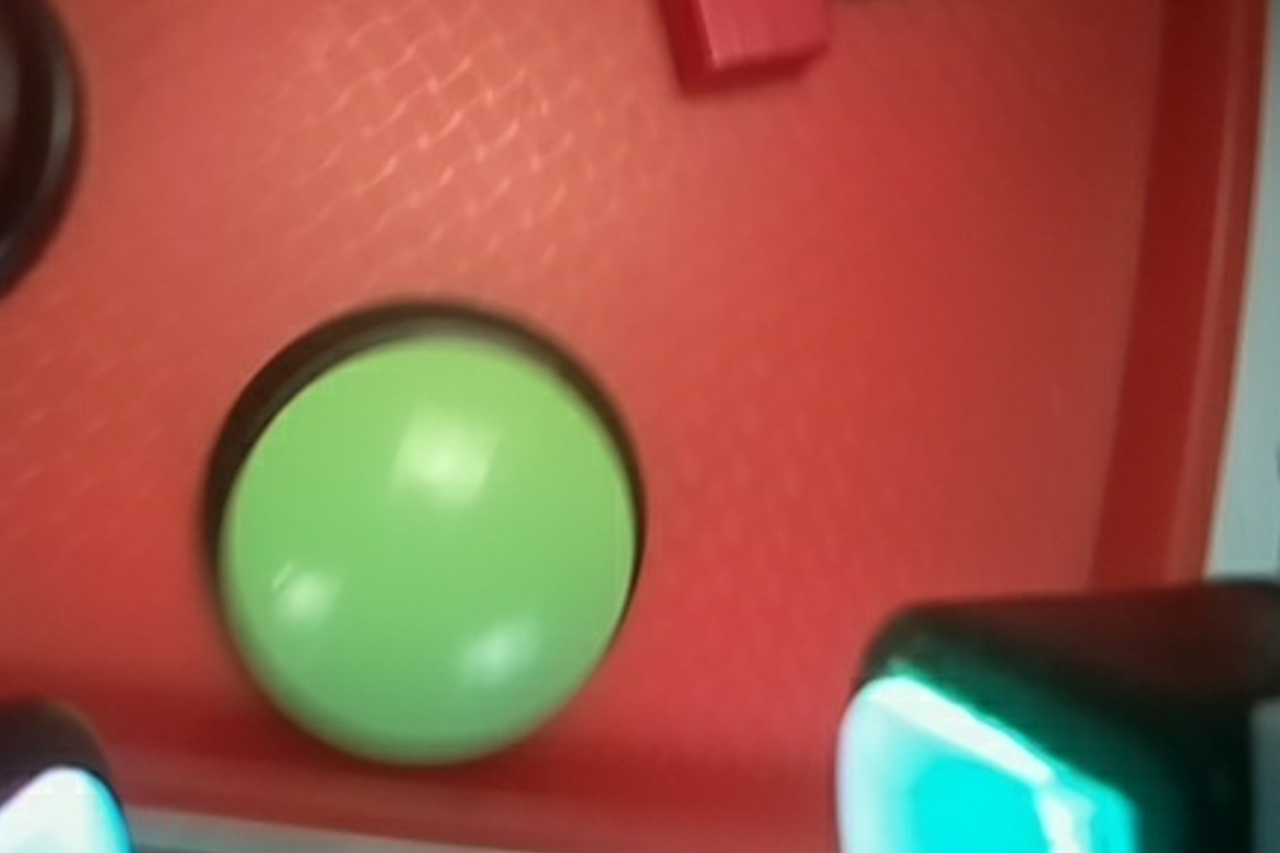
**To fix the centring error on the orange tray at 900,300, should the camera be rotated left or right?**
right

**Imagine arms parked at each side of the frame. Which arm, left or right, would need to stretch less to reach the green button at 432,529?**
left

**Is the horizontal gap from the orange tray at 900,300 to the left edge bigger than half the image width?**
yes

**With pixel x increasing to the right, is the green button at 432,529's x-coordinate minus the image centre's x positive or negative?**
negative

